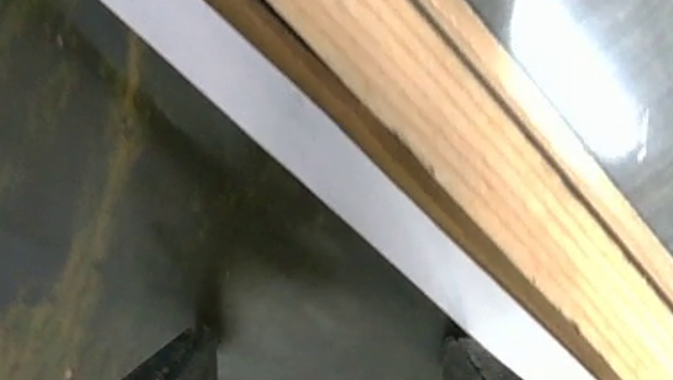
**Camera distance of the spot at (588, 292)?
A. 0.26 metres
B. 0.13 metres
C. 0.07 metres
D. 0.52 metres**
B

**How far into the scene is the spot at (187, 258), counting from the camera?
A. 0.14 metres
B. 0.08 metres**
A

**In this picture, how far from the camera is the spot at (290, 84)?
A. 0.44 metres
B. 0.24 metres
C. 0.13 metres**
C

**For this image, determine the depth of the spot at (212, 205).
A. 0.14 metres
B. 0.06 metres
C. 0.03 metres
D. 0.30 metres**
A

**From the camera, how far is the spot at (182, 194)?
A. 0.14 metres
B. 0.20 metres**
A

